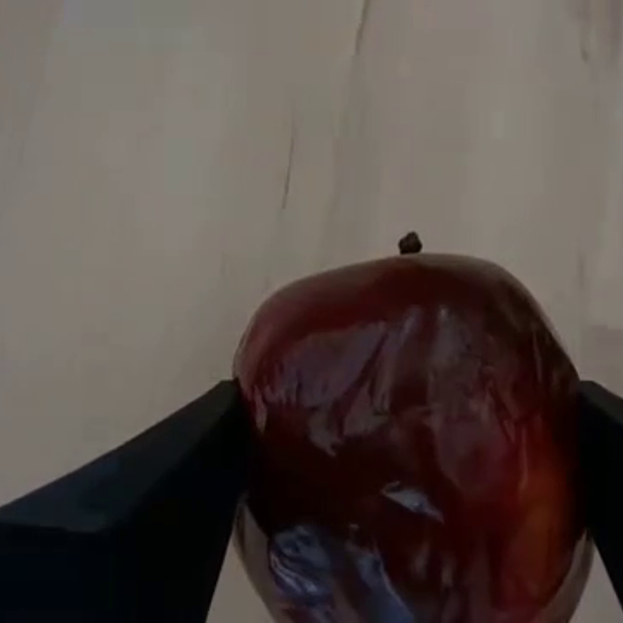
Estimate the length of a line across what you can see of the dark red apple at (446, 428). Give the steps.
Actual size: about 5.3 cm
Edges: (251, 428), (575, 428)
Size in the image = 575 - 251 = 324 px
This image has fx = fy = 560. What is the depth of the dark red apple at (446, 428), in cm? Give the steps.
Distance from the camera = focal length * actual size / size in the image = 560 * 5.3 / 324 = 9.2 cm
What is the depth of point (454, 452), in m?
0.083
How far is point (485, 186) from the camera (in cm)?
18.4
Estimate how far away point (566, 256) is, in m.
0.186
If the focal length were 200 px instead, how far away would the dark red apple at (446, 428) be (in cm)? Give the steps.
Distance from the camera = focal length * actual size / size in the image = 200 * 5.3 / 324 = 3.3 cm
